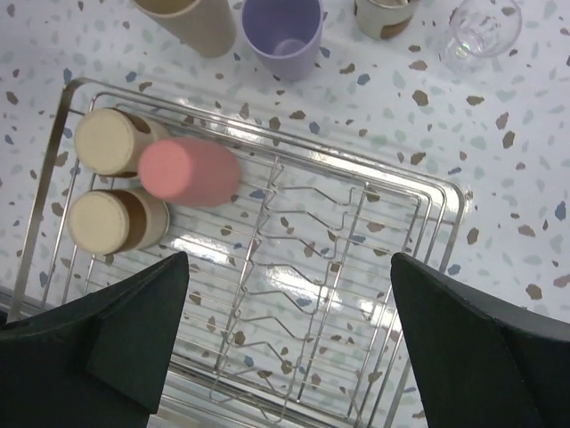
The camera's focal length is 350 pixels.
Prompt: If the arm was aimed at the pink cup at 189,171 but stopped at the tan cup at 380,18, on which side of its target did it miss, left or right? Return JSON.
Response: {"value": "right"}

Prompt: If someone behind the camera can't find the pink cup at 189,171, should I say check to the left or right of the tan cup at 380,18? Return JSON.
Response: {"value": "left"}

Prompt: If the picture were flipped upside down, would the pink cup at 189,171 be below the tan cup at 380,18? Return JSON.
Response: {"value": "no"}

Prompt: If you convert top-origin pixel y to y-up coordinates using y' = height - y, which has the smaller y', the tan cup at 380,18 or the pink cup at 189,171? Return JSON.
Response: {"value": "the pink cup"}

